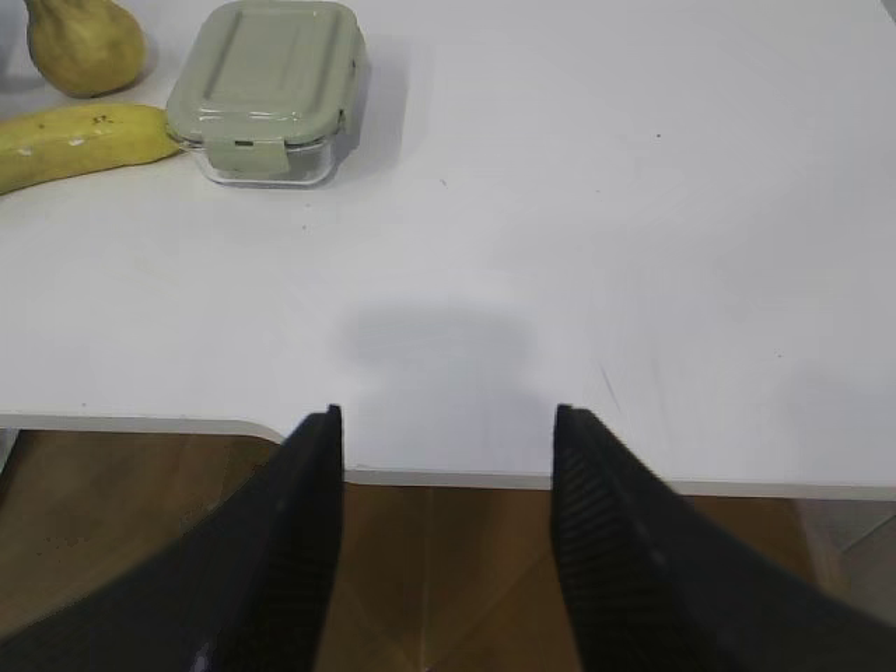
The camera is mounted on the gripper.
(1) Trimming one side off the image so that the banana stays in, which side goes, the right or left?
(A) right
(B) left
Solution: (A)
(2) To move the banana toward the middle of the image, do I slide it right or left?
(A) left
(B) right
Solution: (B)
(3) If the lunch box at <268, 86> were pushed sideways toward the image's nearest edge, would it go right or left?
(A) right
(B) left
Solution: (B)
